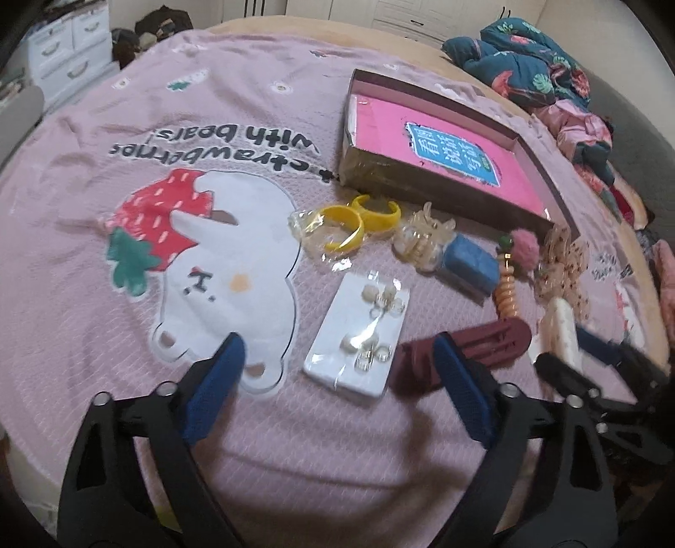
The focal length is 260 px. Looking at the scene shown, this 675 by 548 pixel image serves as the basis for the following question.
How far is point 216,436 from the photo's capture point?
0.309 feet

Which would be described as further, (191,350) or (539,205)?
(539,205)

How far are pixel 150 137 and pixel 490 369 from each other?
1.165 feet

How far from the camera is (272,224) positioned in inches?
6.58

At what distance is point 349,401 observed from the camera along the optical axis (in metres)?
0.117

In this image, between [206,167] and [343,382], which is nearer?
[343,382]

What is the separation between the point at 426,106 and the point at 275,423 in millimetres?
418

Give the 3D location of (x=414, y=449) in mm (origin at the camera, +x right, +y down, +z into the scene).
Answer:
(41, 95, 108)

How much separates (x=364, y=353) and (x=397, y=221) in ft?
0.329

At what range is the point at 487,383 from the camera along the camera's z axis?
0.072 m

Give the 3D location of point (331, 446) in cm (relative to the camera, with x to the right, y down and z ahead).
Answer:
(-0.3, 8.5, 10.3)

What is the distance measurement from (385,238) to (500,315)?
0.107 metres

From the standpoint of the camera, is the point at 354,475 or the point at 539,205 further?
the point at 539,205

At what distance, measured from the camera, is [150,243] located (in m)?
0.134

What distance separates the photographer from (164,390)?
0.212 feet

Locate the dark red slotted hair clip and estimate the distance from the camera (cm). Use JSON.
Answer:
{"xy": [490, 342], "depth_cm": 14.8}

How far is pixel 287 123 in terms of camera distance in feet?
0.739

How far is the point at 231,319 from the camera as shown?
12.4cm
